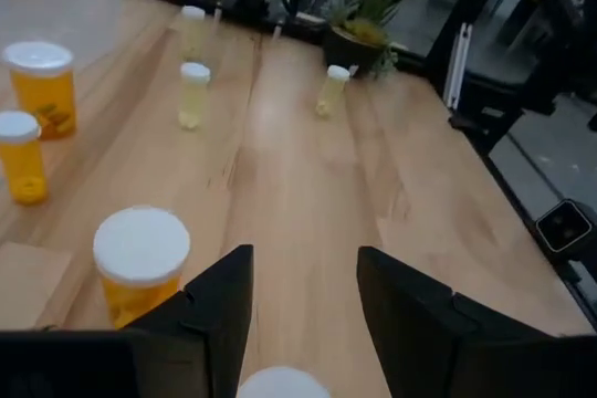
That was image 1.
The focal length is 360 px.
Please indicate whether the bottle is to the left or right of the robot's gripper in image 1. left
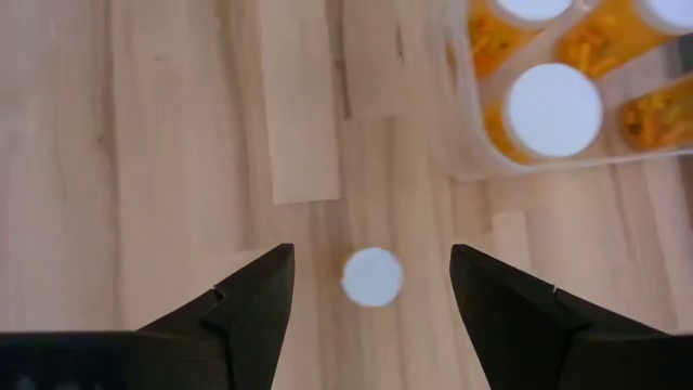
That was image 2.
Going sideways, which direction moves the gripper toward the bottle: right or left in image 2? right
